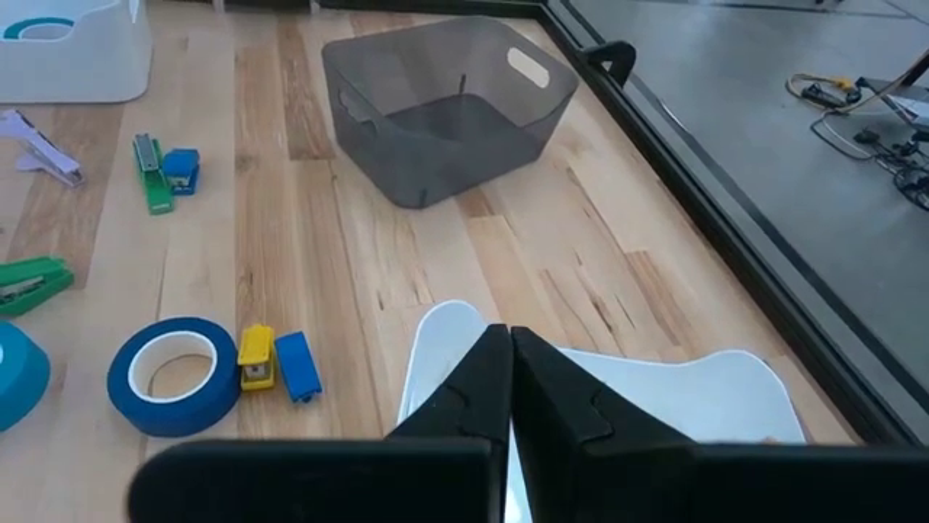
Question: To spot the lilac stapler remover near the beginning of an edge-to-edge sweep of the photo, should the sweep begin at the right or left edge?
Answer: left

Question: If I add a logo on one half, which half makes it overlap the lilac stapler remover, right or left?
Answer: left

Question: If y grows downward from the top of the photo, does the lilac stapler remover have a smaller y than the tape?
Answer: yes

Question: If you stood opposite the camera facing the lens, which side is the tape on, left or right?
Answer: right

